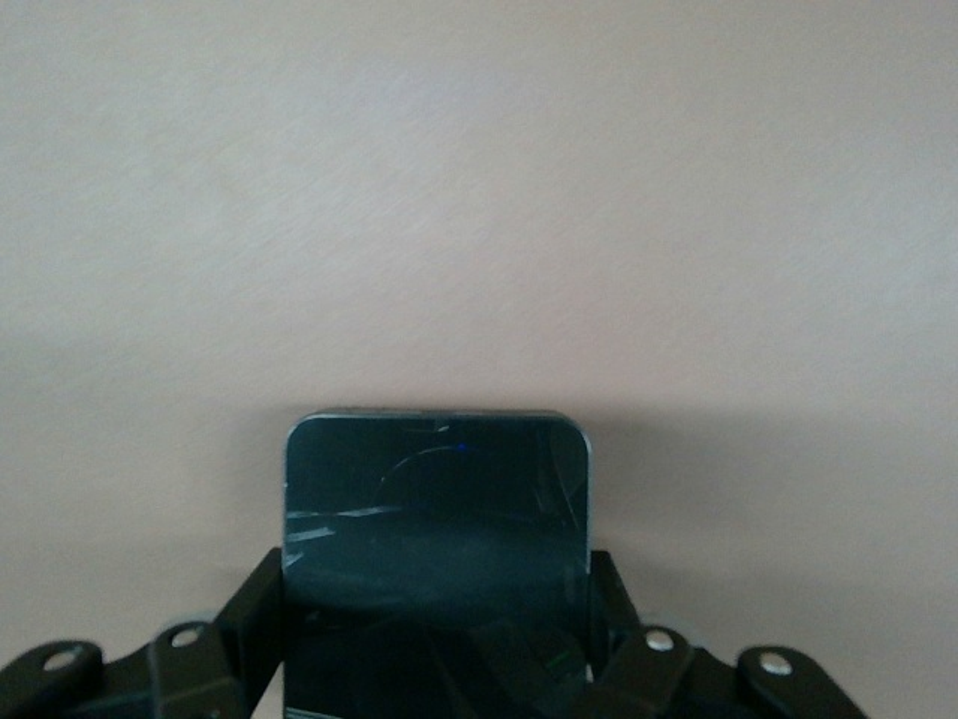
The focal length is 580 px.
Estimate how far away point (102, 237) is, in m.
0.161
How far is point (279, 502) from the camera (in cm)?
16.6
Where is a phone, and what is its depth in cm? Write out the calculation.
Pixel: (437, 535)
Edges: (283, 564), (589, 564)
Apparent size = 589 − 283 = 306 px
Real size ≈ 7.3 cm
Depth = focal length × real size / apparent size = 580 × 7.3 / 306 = 13.8 cm
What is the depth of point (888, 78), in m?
0.165
